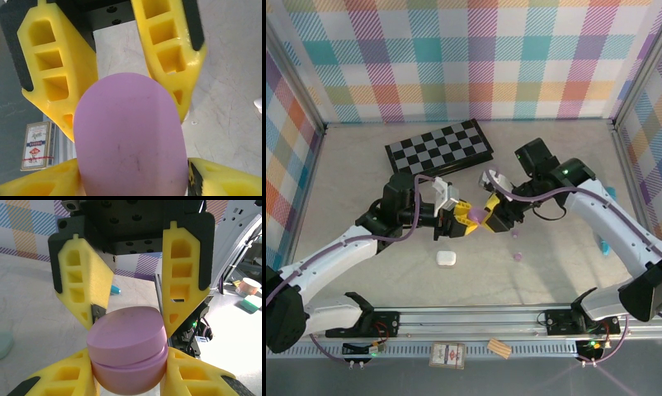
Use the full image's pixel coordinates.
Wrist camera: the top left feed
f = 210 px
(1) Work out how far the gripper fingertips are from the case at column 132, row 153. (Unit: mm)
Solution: 21 mm
